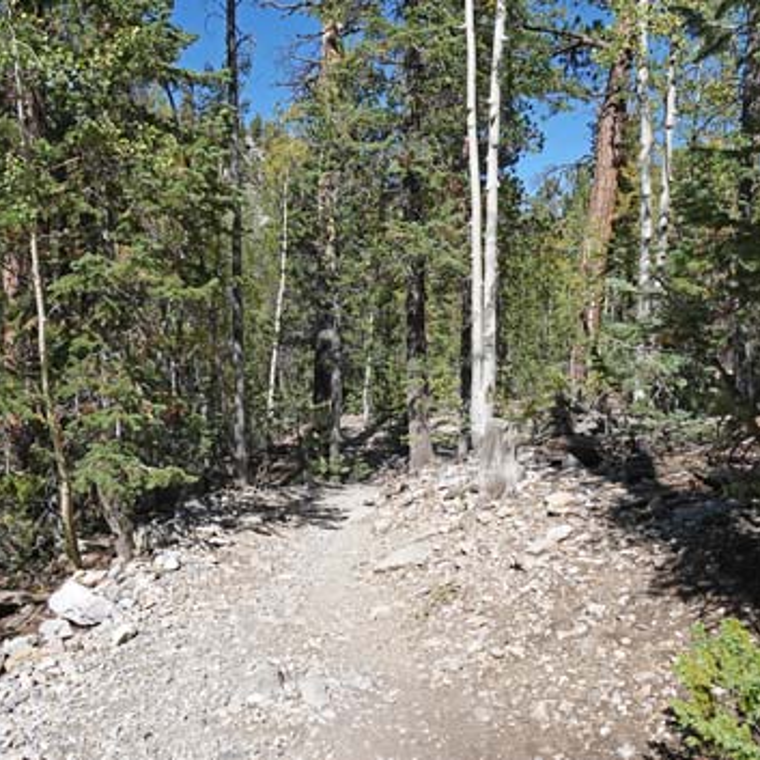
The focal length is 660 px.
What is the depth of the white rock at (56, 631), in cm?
718.0
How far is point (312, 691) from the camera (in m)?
5.551
